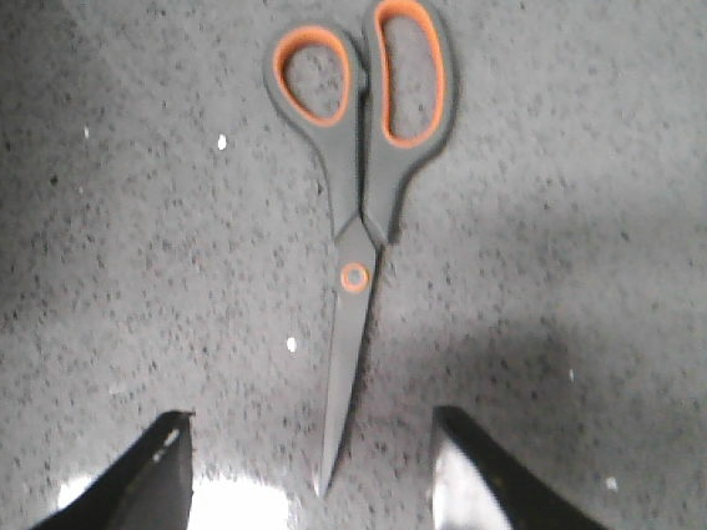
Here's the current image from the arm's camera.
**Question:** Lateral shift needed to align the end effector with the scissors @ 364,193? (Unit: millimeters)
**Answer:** 22 mm to the right, roughly.

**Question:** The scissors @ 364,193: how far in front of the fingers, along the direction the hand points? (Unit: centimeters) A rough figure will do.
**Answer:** Around 14 cm to go.

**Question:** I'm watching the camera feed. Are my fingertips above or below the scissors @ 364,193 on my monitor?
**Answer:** The fingertips appear below the scissors @ 364,193 in the photo.

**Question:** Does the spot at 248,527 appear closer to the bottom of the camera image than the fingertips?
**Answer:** Yes.

